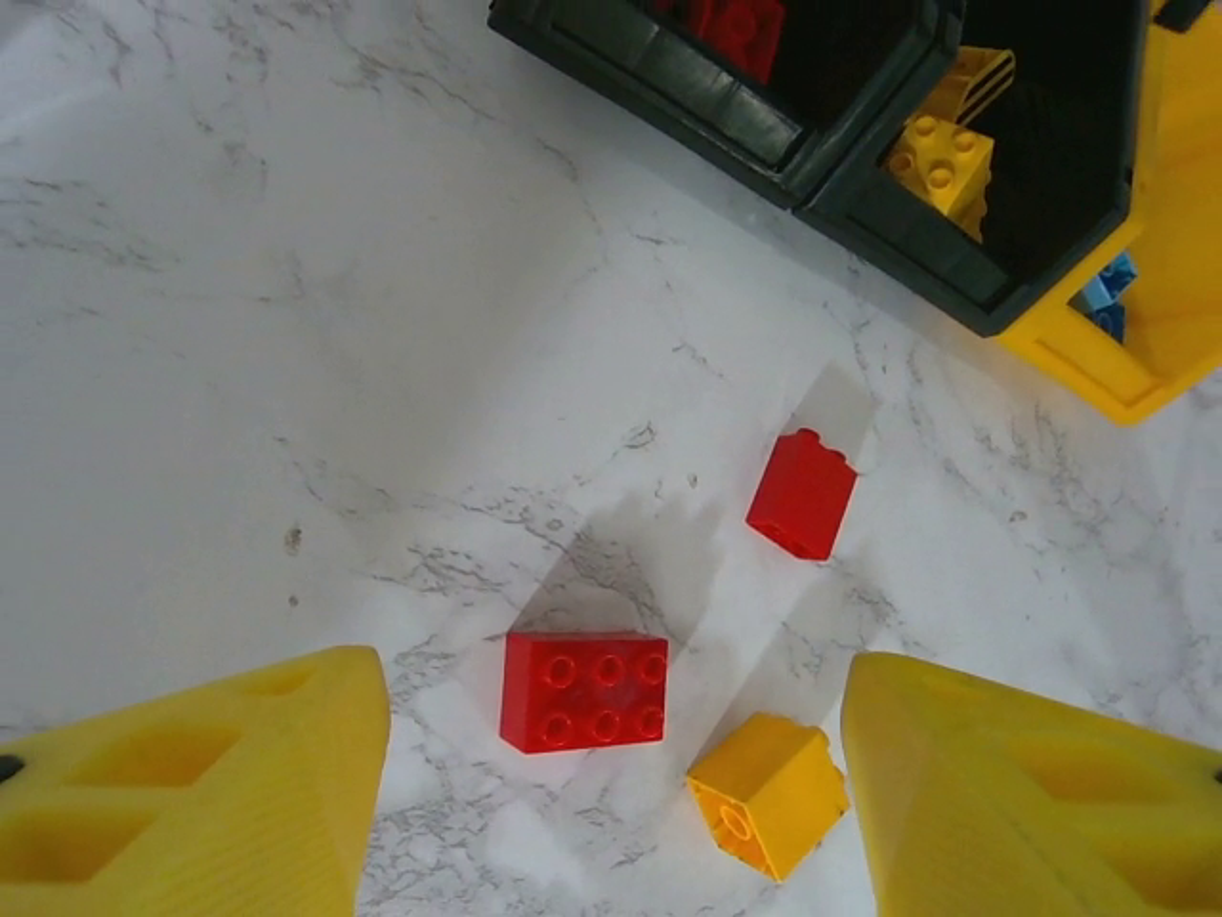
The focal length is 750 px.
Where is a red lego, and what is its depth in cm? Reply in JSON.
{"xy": [579, 688], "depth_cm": 21.8}
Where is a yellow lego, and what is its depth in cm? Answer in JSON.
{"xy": [770, 793], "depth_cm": 23.8}
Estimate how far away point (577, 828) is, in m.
0.238
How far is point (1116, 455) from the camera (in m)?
0.423
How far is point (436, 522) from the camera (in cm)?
22.1
